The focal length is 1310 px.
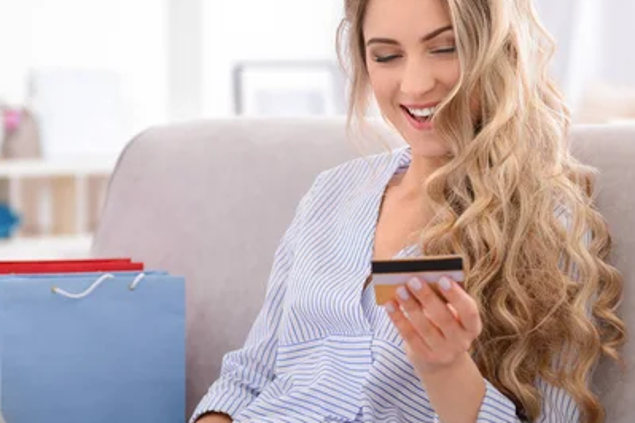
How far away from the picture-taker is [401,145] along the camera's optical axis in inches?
75.2

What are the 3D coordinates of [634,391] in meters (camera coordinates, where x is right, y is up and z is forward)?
(0.37, -0.21, 1.51)

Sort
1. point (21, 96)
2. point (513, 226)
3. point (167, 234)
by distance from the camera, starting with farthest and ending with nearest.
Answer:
point (21, 96), point (167, 234), point (513, 226)

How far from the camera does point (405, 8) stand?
1575 mm

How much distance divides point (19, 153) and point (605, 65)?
247 centimetres

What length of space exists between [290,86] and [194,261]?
438 cm

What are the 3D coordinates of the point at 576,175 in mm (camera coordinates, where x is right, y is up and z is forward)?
(313, 43, 1570)

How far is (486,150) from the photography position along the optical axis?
1538mm

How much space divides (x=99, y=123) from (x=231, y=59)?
79cm

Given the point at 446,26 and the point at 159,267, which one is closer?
the point at 446,26

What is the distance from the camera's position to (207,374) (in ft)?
6.17

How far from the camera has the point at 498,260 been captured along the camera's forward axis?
1497 mm

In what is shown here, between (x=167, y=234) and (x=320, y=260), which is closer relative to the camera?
(x=320, y=260)

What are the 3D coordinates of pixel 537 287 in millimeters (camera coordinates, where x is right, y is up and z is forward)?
(248, -85, 1473)

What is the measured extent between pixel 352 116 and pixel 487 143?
1.13ft

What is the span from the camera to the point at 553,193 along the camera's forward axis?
1516 millimetres

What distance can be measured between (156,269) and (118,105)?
161 inches

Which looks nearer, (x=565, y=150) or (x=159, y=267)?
(x=565, y=150)

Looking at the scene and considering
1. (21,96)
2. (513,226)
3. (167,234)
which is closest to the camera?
(513,226)

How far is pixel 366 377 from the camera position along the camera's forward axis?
1.54 m

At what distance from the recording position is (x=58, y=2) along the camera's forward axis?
5867mm

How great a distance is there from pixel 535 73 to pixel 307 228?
0.36 meters

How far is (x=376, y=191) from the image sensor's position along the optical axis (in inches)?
67.4
